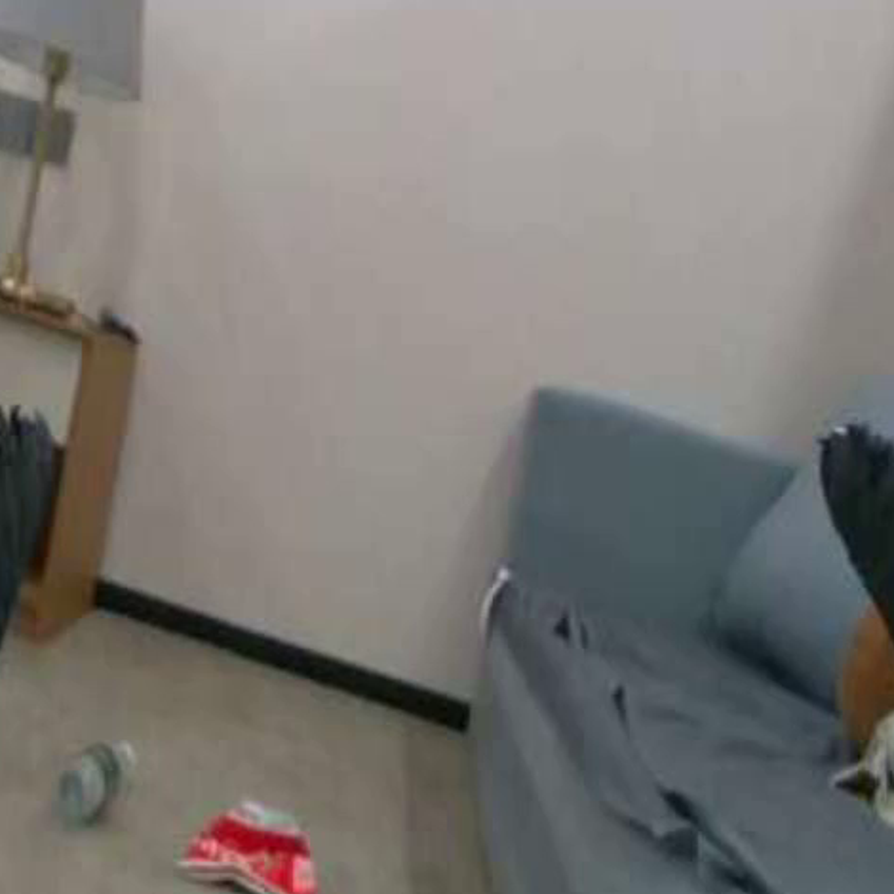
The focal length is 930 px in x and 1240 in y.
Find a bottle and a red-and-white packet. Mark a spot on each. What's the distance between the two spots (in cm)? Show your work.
Bottle: pixel (92, 780), depth ~ 115.0 cm
Red-and-white packet: pixel (257, 853), depth ~ 115.3 cm
Offset in the image plane ~ 21.6 cm
Depth offset = 115.3 - 115.0 = 0.3 cm
Total distance = sqrt(offset in the image plane**2 + depth offset**2) = sqrt(21.6**2 + 0.3**2) = 21.6 cm
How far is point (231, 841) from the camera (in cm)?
115.4
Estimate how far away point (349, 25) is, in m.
1.982
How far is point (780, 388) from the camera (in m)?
1.956
